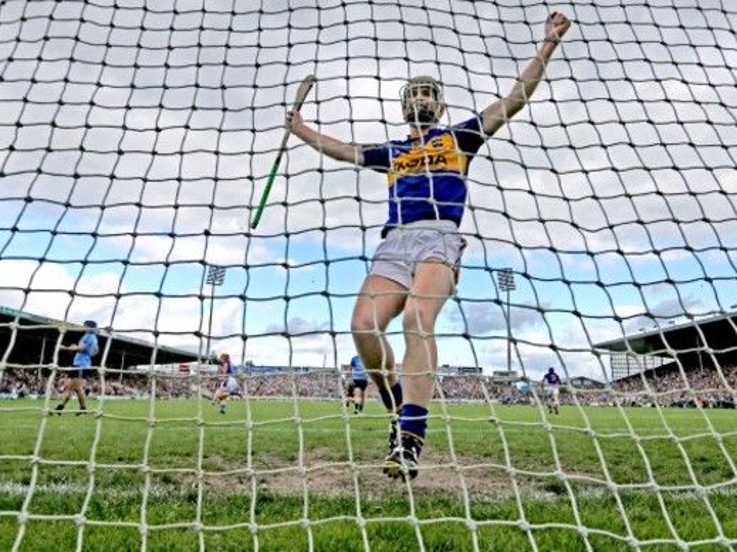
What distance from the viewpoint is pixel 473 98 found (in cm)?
399

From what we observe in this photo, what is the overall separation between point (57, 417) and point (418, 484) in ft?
27.0

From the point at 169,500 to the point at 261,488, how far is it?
453 mm

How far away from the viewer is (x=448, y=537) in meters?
2.28

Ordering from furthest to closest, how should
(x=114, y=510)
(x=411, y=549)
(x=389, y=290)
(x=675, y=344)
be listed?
(x=675, y=344)
(x=389, y=290)
(x=114, y=510)
(x=411, y=549)

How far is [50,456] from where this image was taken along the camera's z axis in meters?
4.66

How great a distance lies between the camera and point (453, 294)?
3.10 metres

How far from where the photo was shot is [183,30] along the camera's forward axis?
4.40 m

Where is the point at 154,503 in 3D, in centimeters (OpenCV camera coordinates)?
(-91, 97, 290)

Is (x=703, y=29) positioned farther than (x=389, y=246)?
Yes

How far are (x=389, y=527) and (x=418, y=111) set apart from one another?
2015mm

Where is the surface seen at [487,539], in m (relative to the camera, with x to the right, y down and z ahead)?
(0.41, 0.90, 2.27)

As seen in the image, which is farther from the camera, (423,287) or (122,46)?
(122,46)

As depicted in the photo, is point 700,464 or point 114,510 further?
point 700,464

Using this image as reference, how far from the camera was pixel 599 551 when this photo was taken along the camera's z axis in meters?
2.13

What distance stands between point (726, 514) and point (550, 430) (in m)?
0.91

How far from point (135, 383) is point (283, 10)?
119ft

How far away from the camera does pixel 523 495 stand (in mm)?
3071

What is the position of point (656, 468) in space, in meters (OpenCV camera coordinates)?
(1.75, 1.17, 4.01)

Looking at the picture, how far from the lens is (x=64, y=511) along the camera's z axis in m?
2.73

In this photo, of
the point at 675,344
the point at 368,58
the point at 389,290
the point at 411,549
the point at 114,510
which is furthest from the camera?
the point at 675,344

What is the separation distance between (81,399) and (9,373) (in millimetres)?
25902

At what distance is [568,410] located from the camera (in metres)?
18.2
